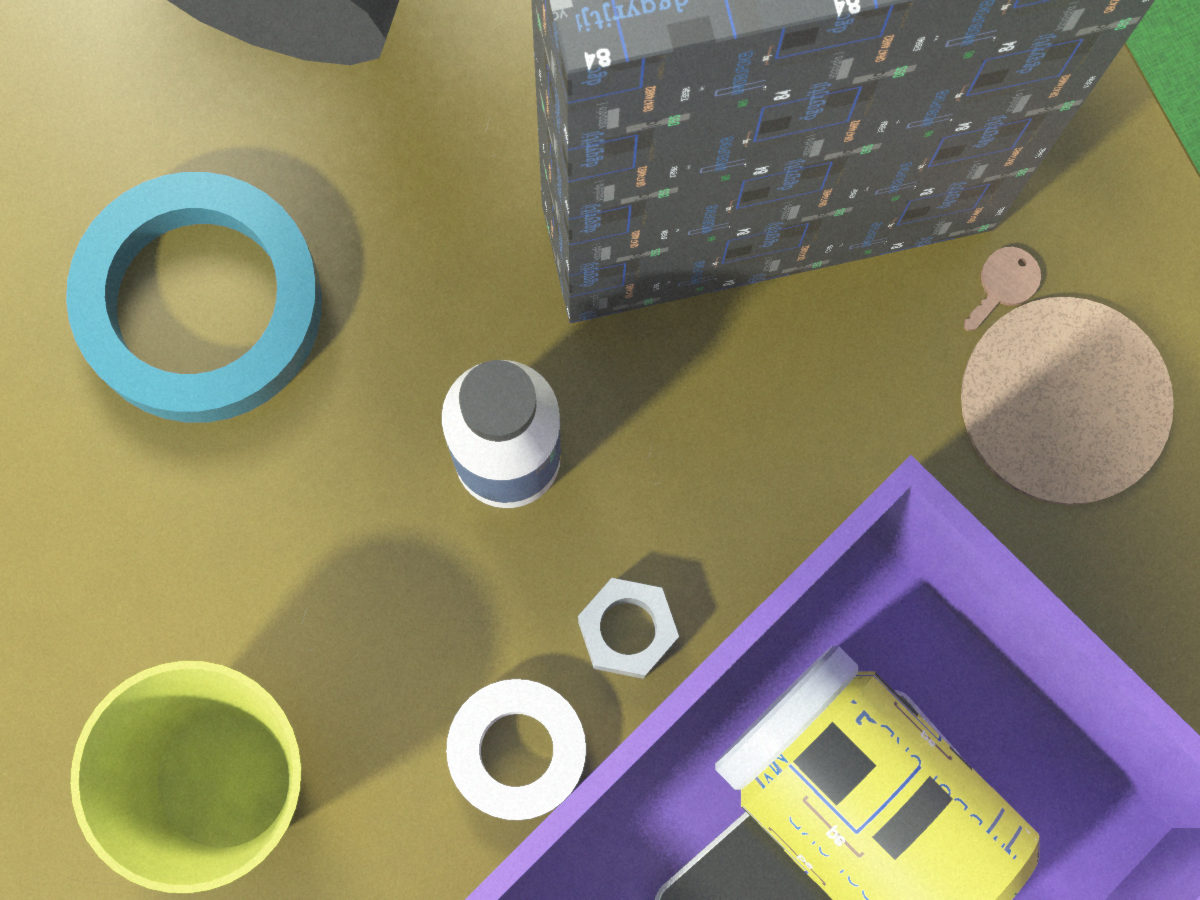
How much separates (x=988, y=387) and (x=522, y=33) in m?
0.271

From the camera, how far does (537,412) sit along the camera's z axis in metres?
0.796

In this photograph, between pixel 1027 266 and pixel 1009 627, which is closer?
pixel 1009 627

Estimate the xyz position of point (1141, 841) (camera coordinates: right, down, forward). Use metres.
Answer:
(0.234, 0.169, 0.867)

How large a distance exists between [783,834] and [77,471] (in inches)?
13.79

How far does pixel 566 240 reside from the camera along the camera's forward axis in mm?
795

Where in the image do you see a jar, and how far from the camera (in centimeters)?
(875,794), 79.1 centimeters

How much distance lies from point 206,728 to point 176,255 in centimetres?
21.5

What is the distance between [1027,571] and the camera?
2.528ft

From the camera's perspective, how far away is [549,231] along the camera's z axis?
905 mm

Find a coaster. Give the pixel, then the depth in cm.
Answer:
(1067, 400), 90.2 cm

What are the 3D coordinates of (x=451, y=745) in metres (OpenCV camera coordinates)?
(-0.063, 0.126, 0.855)

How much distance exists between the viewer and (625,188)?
732 millimetres

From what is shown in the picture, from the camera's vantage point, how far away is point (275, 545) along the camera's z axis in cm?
89.0

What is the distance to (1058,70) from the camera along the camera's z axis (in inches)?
28.09

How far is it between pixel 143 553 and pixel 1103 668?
0.415 meters

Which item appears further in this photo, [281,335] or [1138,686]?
[281,335]

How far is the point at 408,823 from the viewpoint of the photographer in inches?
34.17

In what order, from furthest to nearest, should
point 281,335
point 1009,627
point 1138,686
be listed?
point 281,335
point 1009,627
point 1138,686
